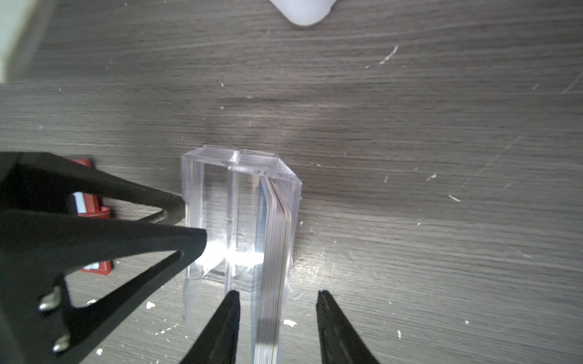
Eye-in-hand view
Measured from the camera, the credit cards @ <277, 236> are 3.3 inches away.
The end-effector-frame vertical offset from the gripper line to the credit cards @ <277, 236> comes out to 1.3 inches up.
